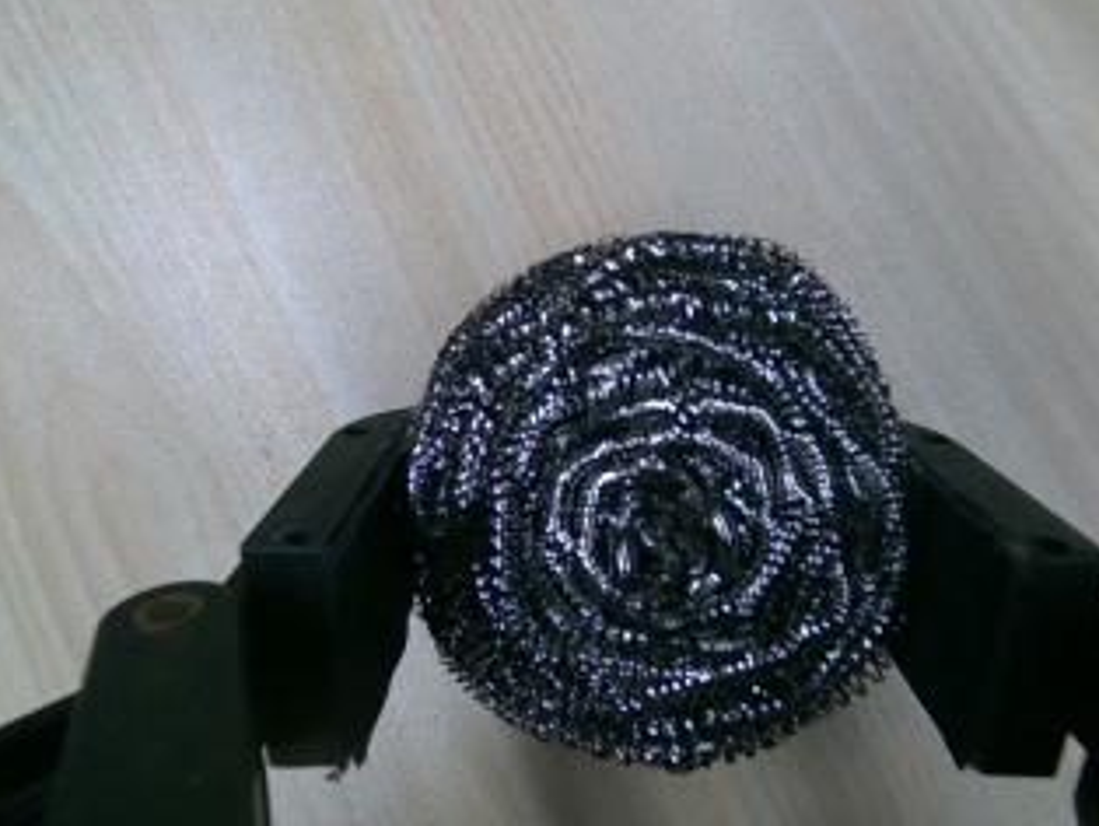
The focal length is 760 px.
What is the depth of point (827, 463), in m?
0.072
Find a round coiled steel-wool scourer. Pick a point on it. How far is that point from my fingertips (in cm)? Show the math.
Where the fingertips would meet: pixel (618, 464), depth ≈ 11.2 cm
Round coiled steel-wool scourer: pixel (659, 460), depth ≈ 7.2 cm
Forward = object depth − fingertip depth = 7.2 − 11.2 = -4.0 cm
Right of the fingertips ≈ 0.1 cm
Down from the fingertips ≈ -0.3 cm
Straight-line distance = √(forward² + right² + down²) = √((-4.0)² + 0.1² + (-0.3)²) = 4.0 cm
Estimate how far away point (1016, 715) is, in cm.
6.7
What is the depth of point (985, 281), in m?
0.112
